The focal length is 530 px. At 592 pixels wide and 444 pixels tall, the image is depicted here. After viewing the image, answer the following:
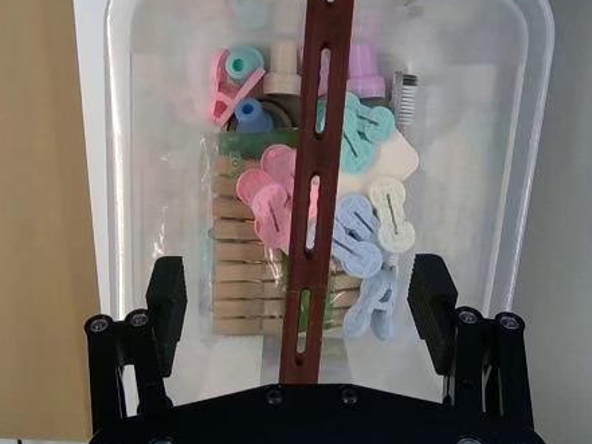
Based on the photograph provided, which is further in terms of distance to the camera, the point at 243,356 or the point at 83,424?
the point at 83,424

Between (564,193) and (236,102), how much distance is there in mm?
930

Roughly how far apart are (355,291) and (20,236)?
295 mm

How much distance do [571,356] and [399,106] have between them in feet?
3.27

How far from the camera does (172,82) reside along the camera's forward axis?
1.229 ft

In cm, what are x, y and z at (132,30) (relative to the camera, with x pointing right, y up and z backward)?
(-7.6, 8.9, -23.7)

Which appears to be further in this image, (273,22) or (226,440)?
(273,22)

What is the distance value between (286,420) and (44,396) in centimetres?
45.7

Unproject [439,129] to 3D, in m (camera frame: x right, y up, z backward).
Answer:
(0.106, 0.069, -0.398)

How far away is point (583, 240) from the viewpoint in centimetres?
110.7

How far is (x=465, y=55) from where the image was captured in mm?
389

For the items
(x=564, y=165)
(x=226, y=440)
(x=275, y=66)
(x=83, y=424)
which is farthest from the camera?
(x=564, y=165)

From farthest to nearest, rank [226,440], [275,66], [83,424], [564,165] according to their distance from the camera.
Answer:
1. [564,165]
2. [83,424]
3. [275,66]
4. [226,440]

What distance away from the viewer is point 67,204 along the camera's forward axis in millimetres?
443

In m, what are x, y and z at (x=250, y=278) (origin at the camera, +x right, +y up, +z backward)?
(-0.033, -0.041, -0.380)

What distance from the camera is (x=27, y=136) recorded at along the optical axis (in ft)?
1.41

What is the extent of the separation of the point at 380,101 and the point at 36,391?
408 mm

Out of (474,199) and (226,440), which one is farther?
(474,199)

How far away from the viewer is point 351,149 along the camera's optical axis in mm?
367

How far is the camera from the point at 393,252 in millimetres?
372

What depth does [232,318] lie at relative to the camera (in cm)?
38.6

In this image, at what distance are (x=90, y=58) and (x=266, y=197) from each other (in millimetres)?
184

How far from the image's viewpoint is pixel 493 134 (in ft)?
1.31
